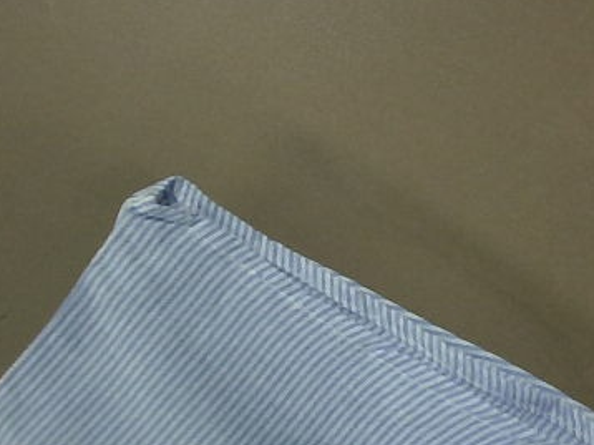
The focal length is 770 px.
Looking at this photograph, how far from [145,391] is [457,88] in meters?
0.138

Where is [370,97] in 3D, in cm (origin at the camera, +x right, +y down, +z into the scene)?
(2.3, -4.0, 24.4)

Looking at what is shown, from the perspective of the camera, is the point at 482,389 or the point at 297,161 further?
the point at 297,161

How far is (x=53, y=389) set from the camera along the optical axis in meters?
0.254

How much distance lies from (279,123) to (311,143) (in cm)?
1.2

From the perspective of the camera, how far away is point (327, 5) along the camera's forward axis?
24.8cm

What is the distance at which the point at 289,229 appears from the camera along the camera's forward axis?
24.5 centimetres

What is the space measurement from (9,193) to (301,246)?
104mm

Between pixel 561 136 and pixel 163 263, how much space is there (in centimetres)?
13.0

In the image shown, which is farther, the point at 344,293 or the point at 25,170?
the point at 25,170

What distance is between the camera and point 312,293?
23.6cm

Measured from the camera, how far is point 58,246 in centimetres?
26.1

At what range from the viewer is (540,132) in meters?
0.234

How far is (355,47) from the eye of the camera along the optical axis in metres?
0.245

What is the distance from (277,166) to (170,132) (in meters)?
0.039

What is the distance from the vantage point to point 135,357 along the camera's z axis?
0.814 feet

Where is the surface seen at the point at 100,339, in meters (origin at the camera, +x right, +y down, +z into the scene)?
(-0.064, 0.038, 0.251)

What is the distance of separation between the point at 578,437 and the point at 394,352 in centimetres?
5.7

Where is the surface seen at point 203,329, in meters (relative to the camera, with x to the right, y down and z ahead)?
(-0.030, 0.034, 0.243)

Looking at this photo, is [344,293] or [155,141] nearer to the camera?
[344,293]

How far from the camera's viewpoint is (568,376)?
0.228 metres
